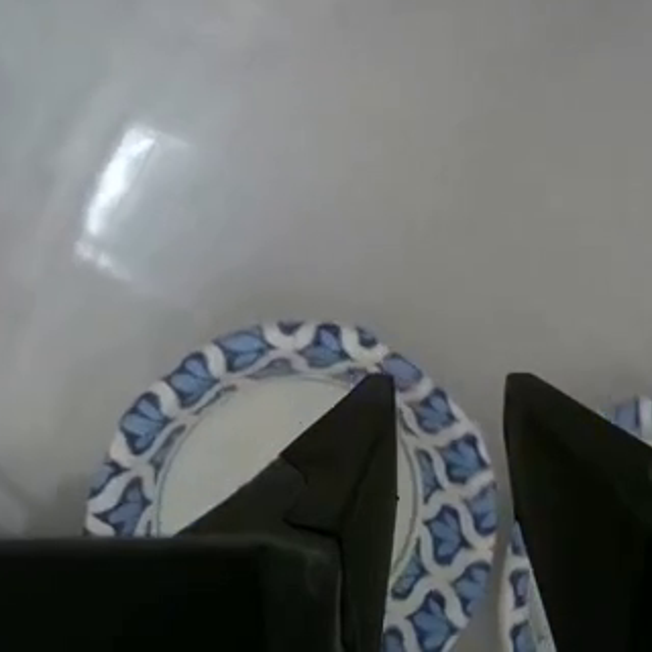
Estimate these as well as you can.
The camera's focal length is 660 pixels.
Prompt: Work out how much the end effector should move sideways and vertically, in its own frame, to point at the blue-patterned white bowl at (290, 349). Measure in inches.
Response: 2.2 in left, 2.8 in down.

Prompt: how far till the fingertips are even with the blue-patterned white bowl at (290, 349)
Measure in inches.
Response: Roughly 6.8 in.

